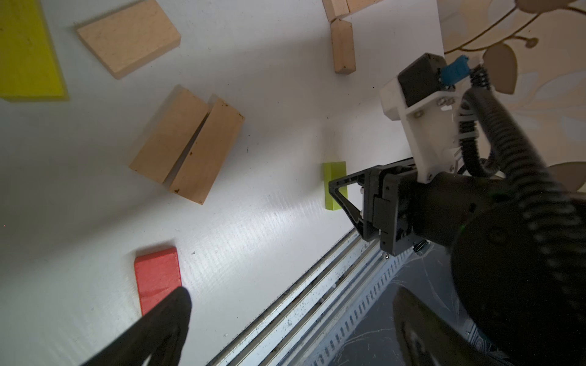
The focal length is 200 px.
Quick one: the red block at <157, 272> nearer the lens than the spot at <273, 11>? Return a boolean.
True
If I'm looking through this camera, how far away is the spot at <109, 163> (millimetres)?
154
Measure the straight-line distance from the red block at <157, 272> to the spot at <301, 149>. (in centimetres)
18.1
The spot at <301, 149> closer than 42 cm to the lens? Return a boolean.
True
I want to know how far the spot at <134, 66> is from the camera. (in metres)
0.156
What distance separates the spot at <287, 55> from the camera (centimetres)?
23.7
